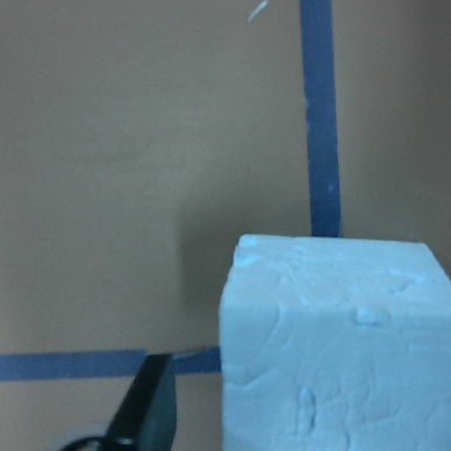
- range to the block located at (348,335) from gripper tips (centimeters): 4.4
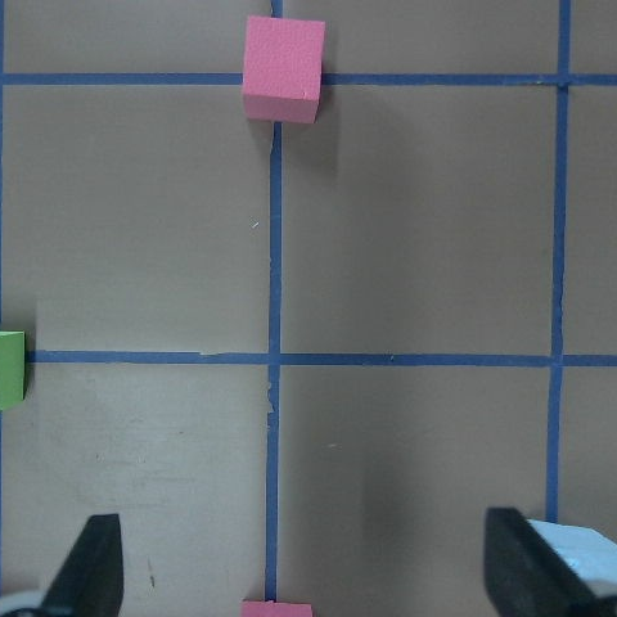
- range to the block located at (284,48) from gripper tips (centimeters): 38.6
